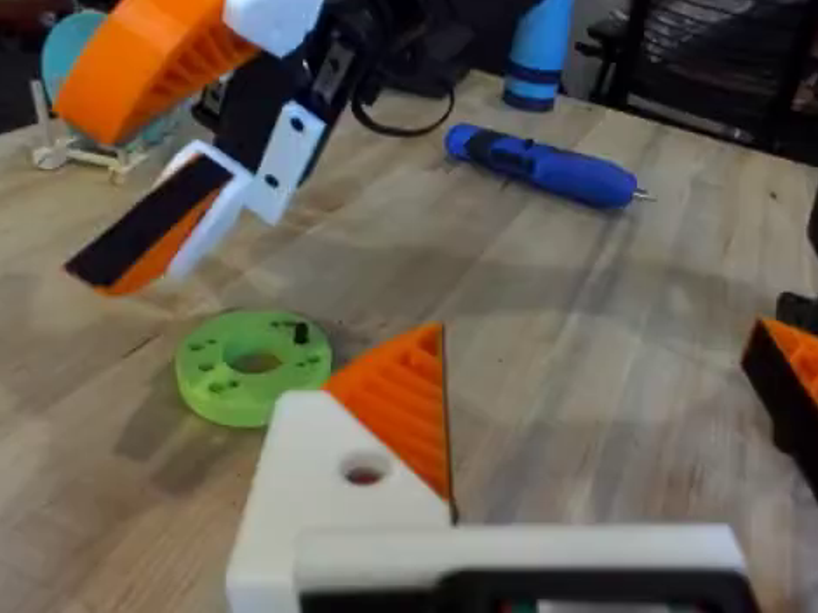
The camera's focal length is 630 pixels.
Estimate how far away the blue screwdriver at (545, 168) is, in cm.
70.1
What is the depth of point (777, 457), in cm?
40.8
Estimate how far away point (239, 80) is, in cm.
29.6
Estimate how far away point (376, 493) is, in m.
0.10
